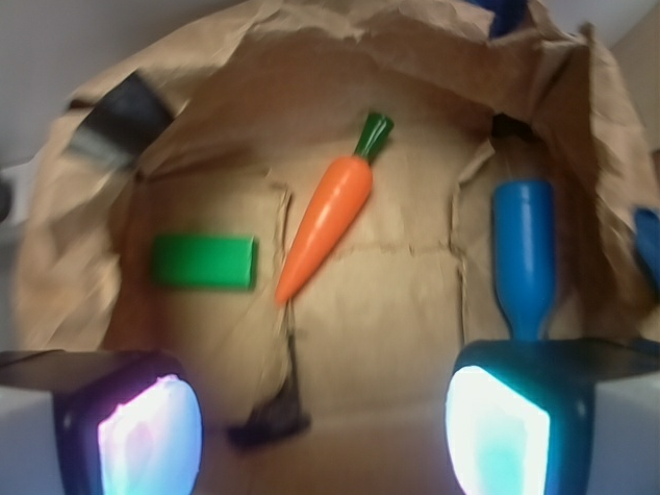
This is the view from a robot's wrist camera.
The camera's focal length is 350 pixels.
Is the spot at column 620, row 116 farther from the camera than the spot at column 378, row 435, or is it the other way around? Answer in a sentence.
Looking at the spot at column 620, row 116 and the spot at column 378, row 435, the one further back is the spot at column 378, row 435.

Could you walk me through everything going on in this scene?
A few colourful objects, including an orange carrot, a green block and a blue bottle-shaped item, lie on crumpled brown paper, with some dark objects around them. Two gripper fingers with brightly glowing tips reach in from the bottom corners.

How far away does the smooth solid-blue toy bottle located at column 523, row 253 sit from the point where this was shot? Answer in a sentence.
The smooth solid-blue toy bottle located at column 523, row 253 is at a depth of 19.6 cm.

How long would a straight line from the smooth solid-blue toy bottle located at column 523, row 253 to the flat green rectangular block located at column 204, row 262 be? Answer in a sentence.
The 3D distance between the smooth solid-blue toy bottle located at column 523, row 253 and the flat green rectangular block located at column 204, row 262 comes to 18.6 cm.

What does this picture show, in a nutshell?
It shows a gripper's view of a toy-like carrot and other colourful objects resting on creased brown paper.

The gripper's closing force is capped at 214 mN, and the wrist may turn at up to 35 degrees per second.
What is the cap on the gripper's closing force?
The closing force is capped at 214 mN.

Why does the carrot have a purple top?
The carrot's top is actually green, not purple.

